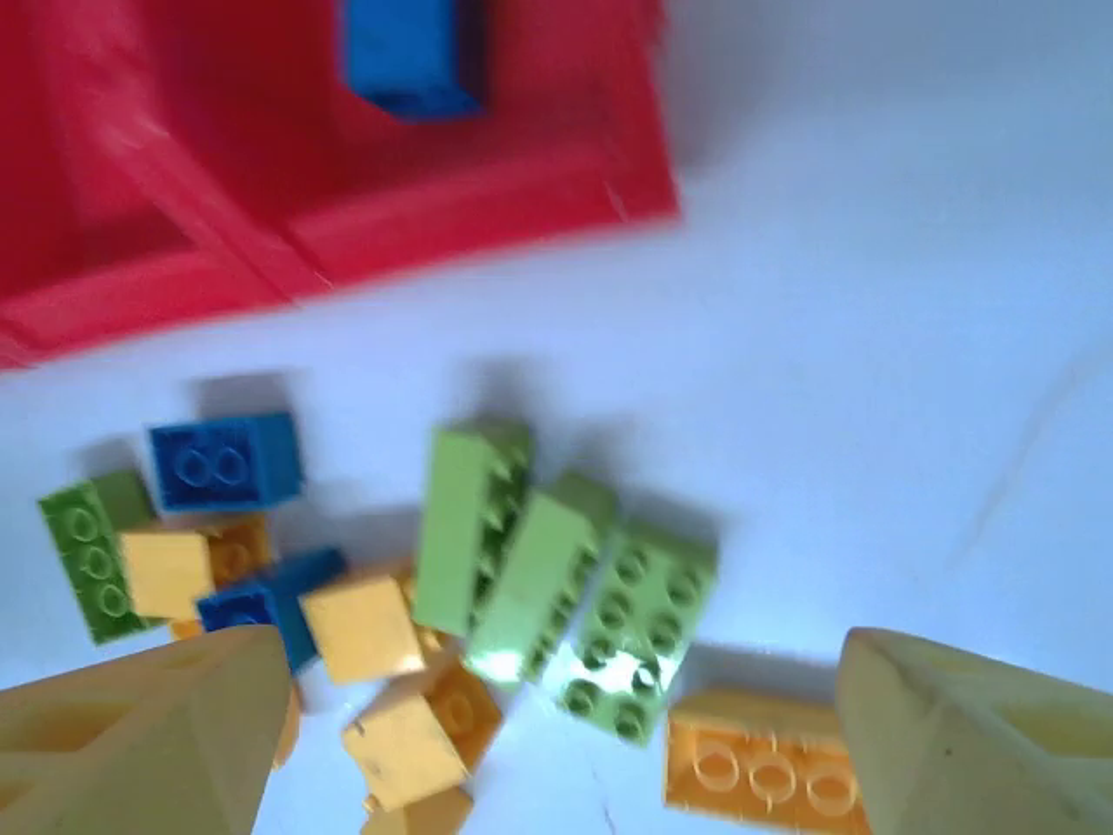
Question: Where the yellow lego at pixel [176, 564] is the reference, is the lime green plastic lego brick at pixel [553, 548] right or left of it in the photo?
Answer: right

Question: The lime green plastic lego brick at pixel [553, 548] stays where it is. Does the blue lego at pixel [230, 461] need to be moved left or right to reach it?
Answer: right

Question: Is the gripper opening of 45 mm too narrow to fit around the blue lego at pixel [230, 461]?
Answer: no

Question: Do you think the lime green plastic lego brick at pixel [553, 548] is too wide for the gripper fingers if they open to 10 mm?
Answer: yes

